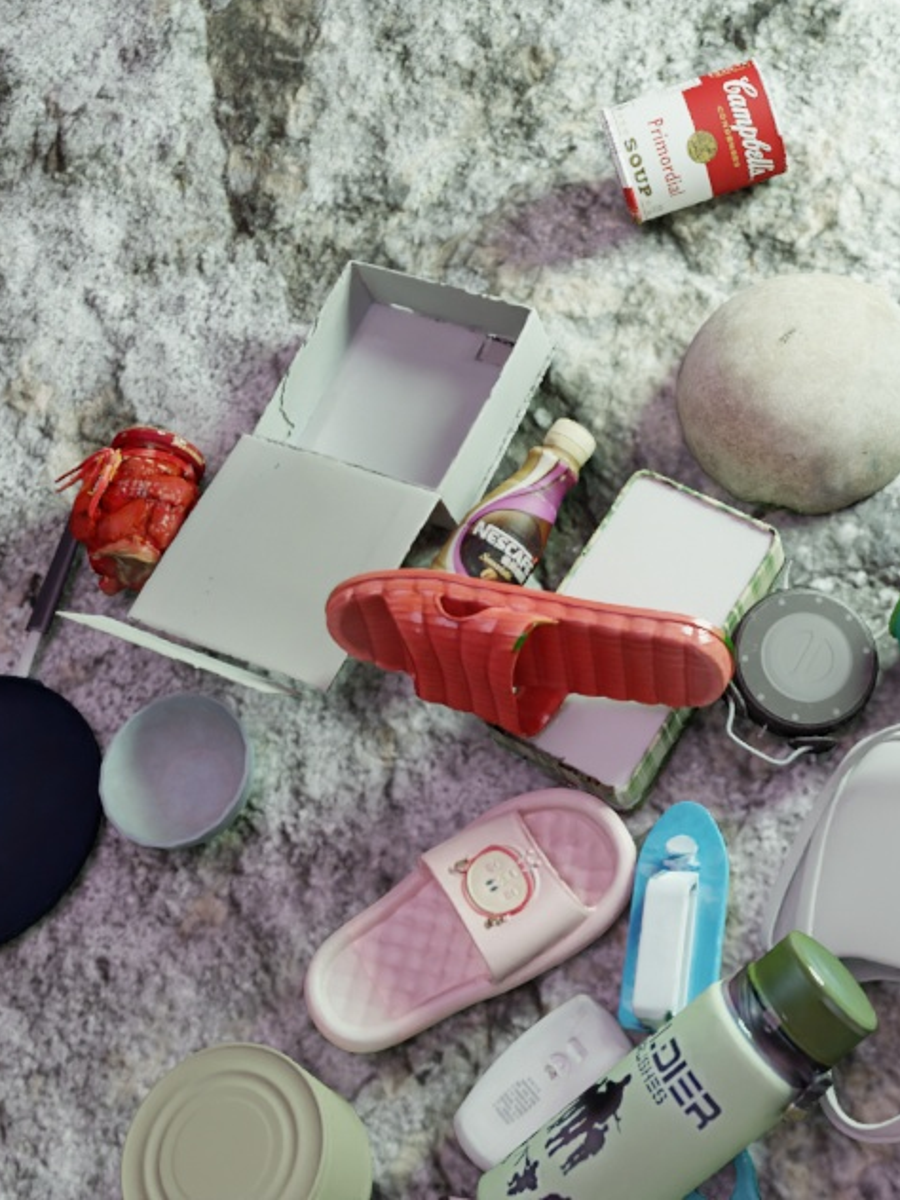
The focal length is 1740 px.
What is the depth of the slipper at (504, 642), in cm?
103.8
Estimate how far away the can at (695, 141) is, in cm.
126.0
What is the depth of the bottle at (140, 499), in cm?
123.1
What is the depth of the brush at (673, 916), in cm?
100.9
